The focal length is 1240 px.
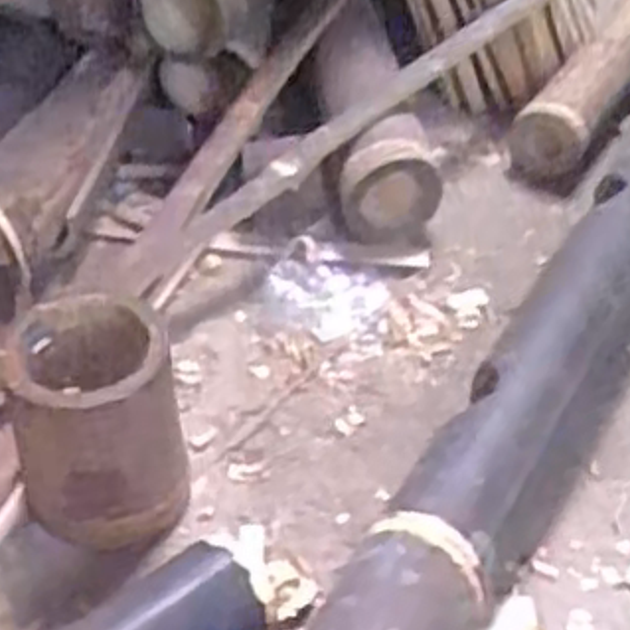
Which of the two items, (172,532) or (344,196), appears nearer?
(172,532)

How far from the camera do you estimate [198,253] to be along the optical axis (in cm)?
84.4

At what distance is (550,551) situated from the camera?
68.3 centimetres

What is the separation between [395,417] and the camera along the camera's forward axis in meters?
0.76

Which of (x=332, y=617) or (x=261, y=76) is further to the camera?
(x=261, y=76)

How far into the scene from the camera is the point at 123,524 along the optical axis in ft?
2.18

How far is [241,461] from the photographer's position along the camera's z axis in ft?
2.42

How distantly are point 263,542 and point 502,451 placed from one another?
143mm

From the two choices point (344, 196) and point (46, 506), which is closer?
point (46, 506)

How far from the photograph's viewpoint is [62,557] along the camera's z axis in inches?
26.80

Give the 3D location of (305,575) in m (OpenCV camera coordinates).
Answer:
(-0.005, 0.141, 0.666)

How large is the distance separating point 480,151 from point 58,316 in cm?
42.4

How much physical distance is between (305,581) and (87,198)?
1.074 feet

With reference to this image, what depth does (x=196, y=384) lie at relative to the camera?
77.2 centimetres

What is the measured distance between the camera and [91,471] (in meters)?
0.62

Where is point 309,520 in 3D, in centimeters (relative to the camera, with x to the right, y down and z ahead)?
(-0.3, 11.6, 69.8)

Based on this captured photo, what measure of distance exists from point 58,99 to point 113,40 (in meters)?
0.06

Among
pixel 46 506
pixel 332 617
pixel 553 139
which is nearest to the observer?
pixel 332 617

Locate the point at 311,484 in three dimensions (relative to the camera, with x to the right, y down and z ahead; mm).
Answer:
(-2, 99, 721)

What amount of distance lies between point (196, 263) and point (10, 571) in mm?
260

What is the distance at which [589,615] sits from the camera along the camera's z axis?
65.4cm

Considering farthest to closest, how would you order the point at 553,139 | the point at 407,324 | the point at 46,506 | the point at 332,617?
the point at 553,139 → the point at 407,324 → the point at 46,506 → the point at 332,617

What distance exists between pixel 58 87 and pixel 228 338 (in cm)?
24.1
